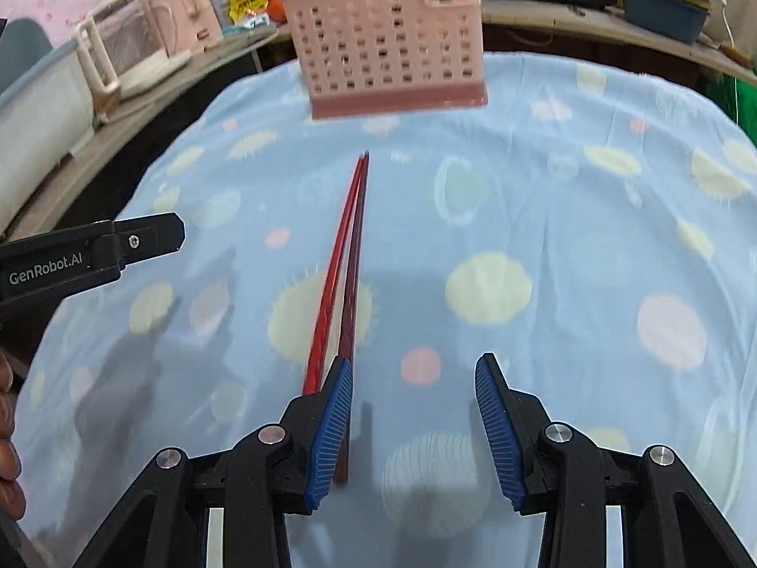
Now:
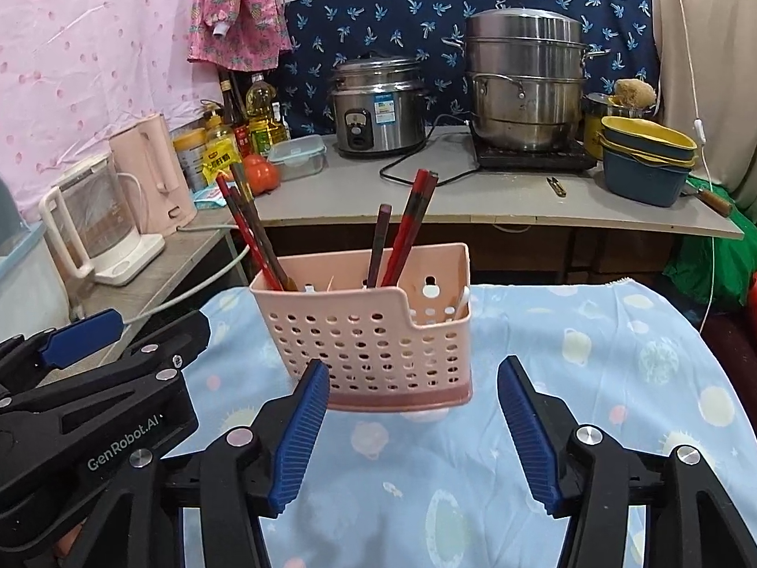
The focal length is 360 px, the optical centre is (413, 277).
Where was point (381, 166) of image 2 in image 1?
out of view
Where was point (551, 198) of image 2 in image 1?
[571, 15]
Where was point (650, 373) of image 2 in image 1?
[669, 112]
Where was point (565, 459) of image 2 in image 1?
on the gripper
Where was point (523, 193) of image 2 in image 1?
[542, 10]
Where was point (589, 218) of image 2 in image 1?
[606, 28]
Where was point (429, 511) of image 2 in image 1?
[439, 172]
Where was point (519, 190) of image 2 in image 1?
[539, 8]
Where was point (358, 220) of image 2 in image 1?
hidden
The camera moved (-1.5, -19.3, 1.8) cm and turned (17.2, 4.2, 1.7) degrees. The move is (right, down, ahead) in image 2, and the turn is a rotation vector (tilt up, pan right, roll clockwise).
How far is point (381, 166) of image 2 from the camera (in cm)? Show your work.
In image 1: out of view, so can't triangulate
Depth by eye: about 85.1 cm
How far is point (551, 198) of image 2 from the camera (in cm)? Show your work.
In image 1: (571, 15)
Lens distortion: too large to triangulate
Depth by eye: about 65.5 cm
